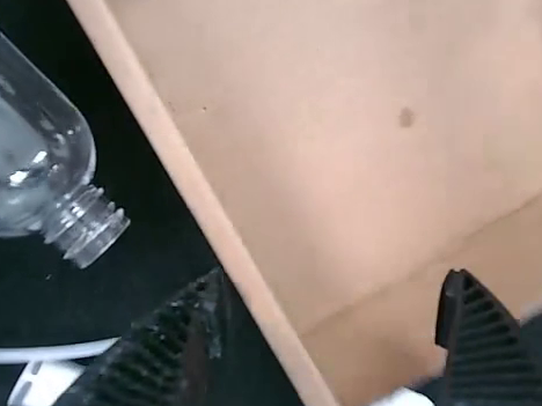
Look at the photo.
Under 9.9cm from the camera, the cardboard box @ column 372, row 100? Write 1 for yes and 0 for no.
0

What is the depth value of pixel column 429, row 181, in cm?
18.5

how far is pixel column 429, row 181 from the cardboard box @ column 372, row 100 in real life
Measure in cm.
3.5

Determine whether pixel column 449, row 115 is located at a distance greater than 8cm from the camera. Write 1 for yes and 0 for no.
1

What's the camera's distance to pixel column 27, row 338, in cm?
16.5

